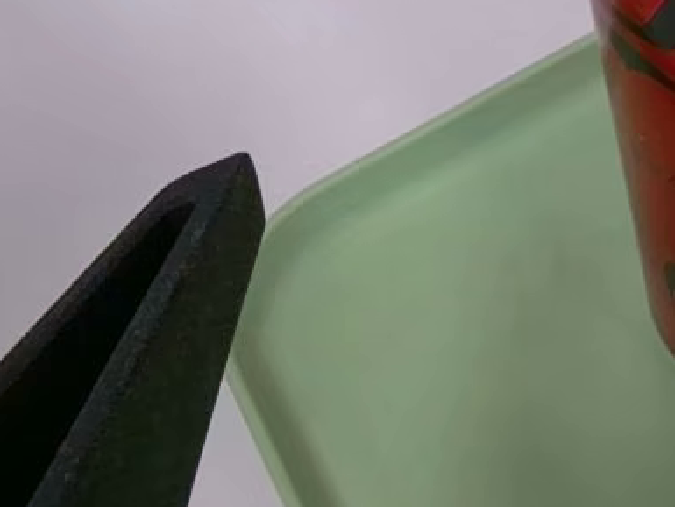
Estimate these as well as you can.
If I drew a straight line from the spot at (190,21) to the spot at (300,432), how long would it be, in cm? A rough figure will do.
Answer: 13cm
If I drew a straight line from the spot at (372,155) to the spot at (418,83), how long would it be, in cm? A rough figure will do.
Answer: 3cm
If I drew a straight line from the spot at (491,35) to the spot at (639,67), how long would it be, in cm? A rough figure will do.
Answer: 15cm
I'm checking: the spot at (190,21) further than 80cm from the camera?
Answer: no
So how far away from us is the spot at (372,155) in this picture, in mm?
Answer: 269mm
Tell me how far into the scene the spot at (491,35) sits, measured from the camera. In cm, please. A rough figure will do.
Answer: 29cm
